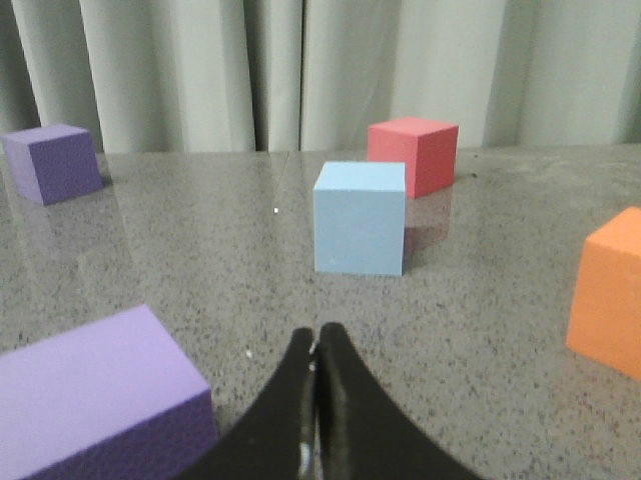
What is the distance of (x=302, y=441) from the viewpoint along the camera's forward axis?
0.070 m

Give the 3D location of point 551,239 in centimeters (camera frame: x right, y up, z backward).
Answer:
(17.7, -0.8, -37.6)

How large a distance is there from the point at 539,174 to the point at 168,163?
16.32 inches

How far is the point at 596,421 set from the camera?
213 mm

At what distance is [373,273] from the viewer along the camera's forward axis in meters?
0.335

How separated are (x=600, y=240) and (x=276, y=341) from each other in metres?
0.169

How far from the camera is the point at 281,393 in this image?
8.3 centimetres

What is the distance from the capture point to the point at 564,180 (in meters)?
0.498

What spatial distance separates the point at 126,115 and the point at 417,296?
477 mm

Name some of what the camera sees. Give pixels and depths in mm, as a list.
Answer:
- red cube (413, 155): 450 mm
- orange cube (609, 290): 234 mm
- lilac cube (95, 400): 150 mm

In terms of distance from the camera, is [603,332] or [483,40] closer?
[603,332]

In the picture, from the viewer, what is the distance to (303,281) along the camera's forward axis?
1.079ft

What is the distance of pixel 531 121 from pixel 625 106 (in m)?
0.105

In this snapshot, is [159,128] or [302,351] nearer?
[302,351]

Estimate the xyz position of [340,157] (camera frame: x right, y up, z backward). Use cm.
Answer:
(2.8, 8.6, -59.8)

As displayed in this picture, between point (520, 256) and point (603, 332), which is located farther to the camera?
point (520, 256)

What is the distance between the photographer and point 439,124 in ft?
1.562

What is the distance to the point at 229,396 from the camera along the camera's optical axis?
233 millimetres
